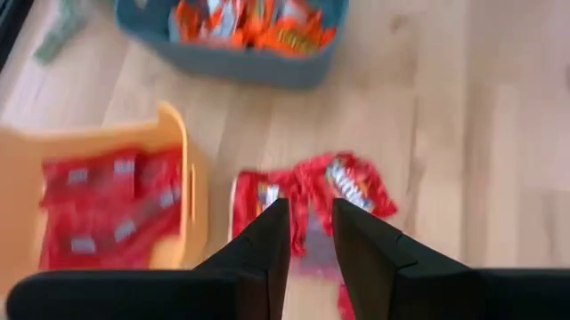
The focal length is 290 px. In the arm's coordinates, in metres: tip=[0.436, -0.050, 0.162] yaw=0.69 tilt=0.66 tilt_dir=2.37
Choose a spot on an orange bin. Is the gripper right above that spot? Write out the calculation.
Orange bin: at (24, 148)
Going straight down, the gripper lands at: (313, 237)
Offset right in the picture ≈ -0.264 m
Offset up in the picture ≈ 0.078 m
Picture right, in the arm's axes = (cos(yaw), sin(yaw)) = (cos(0.69), sin(0.69)) = (0.771, 0.637)
Picture up, in the arm's axes = (-sin(yaw), cos(yaw)) = (-0.637, 0.771)
Move = offset right × picture right + offset up × picture up = -0.264 × (0.771, 0.637) + 0.078 × (-0.637, 0.771) = (-0.253, -0.108) m
Target = tip + move = (0.436, -0.050) + (-0.253, -0.108) = (0.183, -0.158) m
Length of the move = √((-0.253)² + (-0.108)²) = 0.275 m
Lined up (within 0.02 m)? 0.275 ≥ 0.02, so no
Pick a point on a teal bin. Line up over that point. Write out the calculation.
Teal bin: at (250, 66)
Going straight down, the gripper lands at: (313, 237)
Offset right in the picture ≈ -0.053 m
Offset up in the picture ≈ 0.148 m
Picture right, in the arm's axes = (cos(yaw), sin(yaw)) = (cos(0.69), sin(0.69)) = (0.771, 0.637)
Picture up, in the arm's axes = (-sin(yaw), cos(yaw)) = (-0.637, 0.771)
Move = offset right × picture right + offset up × picture up = -0.053 × (0.771, 0.637) + 0.148 × (-0.637, 0.771) = (-0.135, 0.080) m
Target = tip + move = (0.436, -0.050) + (-0.135, 0.080) = (0.301, 0.030) m
Length of the move = √((-0.135)² + 0.080²) = 0.157 m
Lined up to begin with (within 0.02 m)? 0.157 ≥ 0.02, so no
